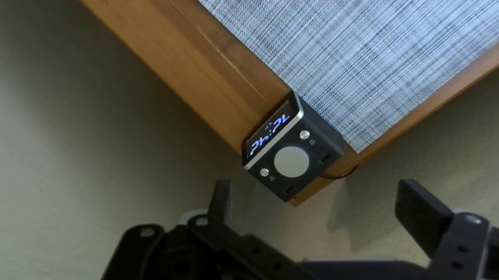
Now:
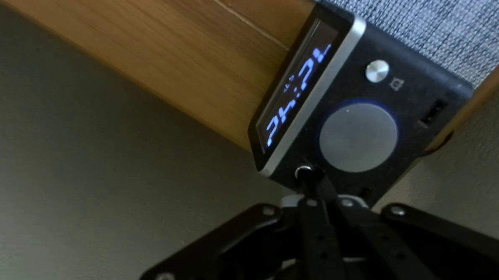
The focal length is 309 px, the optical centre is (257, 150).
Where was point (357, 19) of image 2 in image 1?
[300, 110]
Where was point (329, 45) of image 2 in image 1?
[289, 116]
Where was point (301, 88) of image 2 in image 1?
[272, 131]
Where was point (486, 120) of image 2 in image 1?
[382, 168]
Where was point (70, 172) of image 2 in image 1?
[108, 138]
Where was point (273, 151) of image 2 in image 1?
[252, 158]
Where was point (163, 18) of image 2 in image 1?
[211, 75]
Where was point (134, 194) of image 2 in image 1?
[147, 163]
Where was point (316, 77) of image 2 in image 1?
[280, 129]
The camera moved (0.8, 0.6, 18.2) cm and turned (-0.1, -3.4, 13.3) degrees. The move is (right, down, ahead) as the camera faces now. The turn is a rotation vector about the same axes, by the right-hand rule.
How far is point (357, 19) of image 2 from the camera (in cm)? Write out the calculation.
Same point in image 1: (300, 110)
Lens distortion: small
Without the rotation = (300, 110) rotated by (0.1, 3.4, -13.3) degrees = (308, 98)
Disparity in y = 98 − 19 = 79 px
Pixels from centre = 98 − 150 = -52 px
Depth = (focal length × move down − pixels from centre × move ahead) / disparity = (309 × 0.6 − (-52) × 18.2) / 79 = (185.4 − (-946.4)) / 79 = 1131.8 / 79 = 14.3 cm
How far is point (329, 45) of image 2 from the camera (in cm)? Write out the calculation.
Same point in image 1: (289, 116)
Lens distortion: small
Without the rotation = (289, 116) rotated by (0.1, 3.4, -13.3) degrees = (299, 107)
Disparity in y = 107 − 45 = 62 px
Pixels from centre = 107 − 150 = -43 px
Depth = (focal length × move down − pixels from centre × move ahead) / disparity = (309 × 0.6 − (-43) × 18.2) / 62 = (185.4 − (-782.6)) / 62 = 968 / 62 = 15.6 cm
